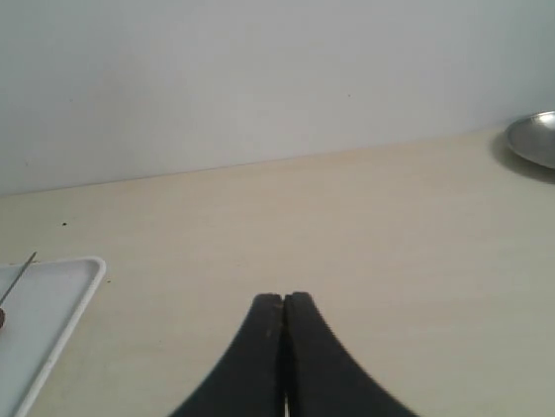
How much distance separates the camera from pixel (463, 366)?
About 13.9 inches.

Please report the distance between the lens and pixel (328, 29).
About 23.9 inches.

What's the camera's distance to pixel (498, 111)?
About 26.9 inches.

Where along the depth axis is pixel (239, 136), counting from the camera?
About 26.9 inches.

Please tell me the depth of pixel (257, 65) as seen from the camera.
About 24.8 inches.

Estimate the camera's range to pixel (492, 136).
About 26.9 inches.

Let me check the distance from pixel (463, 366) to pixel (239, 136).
About 17.1 inches.

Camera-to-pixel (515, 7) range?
About 23.8 inches.

